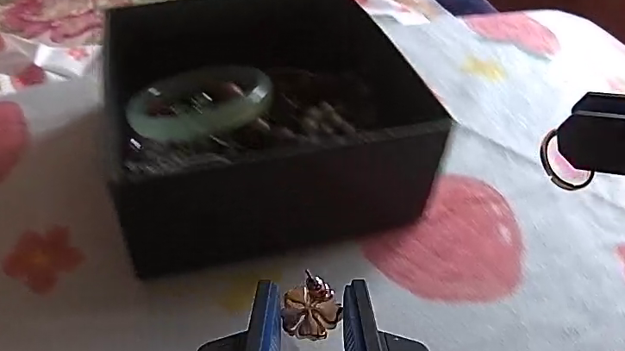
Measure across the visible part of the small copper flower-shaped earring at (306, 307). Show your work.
Actual size ≈ 1.5 cm
Edge pixels: (288, 290), (330, 330)
Size in pixels = √((330 - 288)² + (330 - 290)²) = 58 px
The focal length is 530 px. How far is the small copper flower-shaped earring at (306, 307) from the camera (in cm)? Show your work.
Depth = focal length × actual size / size in pixels = 530 × 1.5 / 58 = 13.7 cm
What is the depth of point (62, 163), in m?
0.242
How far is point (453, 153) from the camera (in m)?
0.270
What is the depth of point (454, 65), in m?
0.334
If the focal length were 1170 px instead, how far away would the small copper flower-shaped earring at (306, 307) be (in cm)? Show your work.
Depth = focal length × actual size / size in pixels = 1170 × 1.5 / 58 = 30.3 cm
